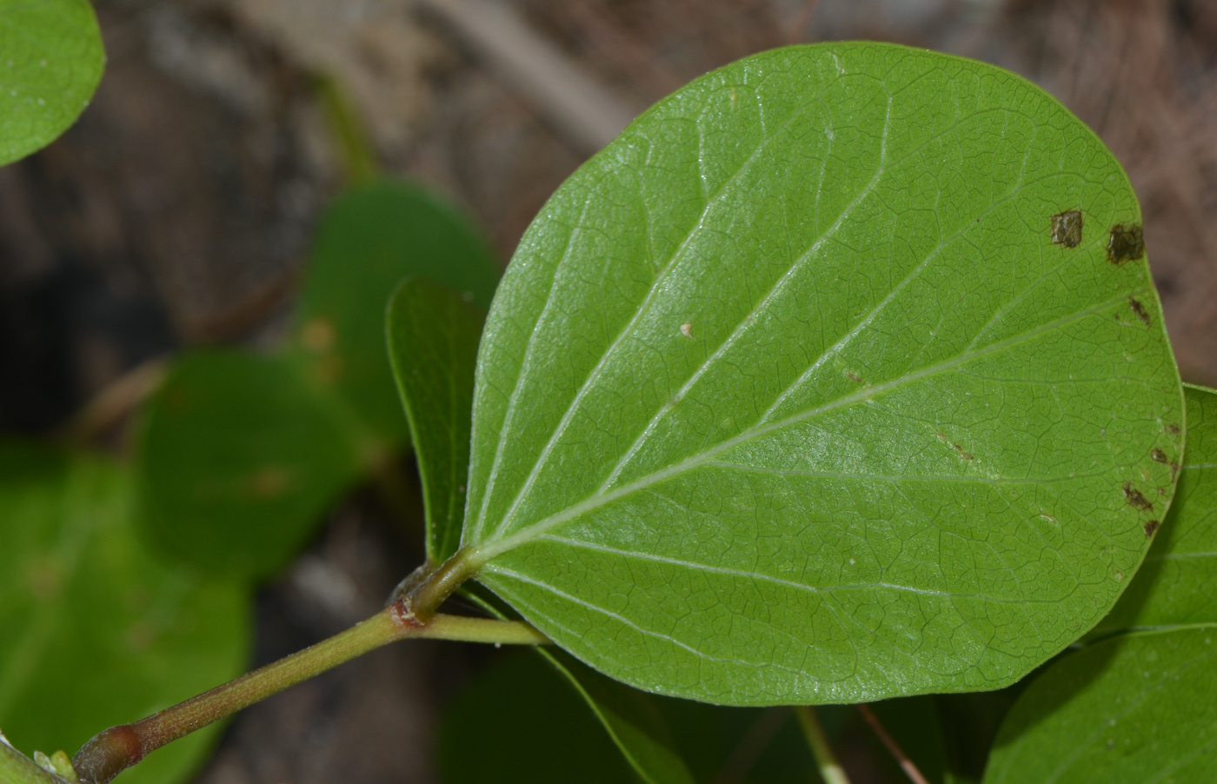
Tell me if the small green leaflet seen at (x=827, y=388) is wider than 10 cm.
nope
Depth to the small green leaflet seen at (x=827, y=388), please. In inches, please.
4.7
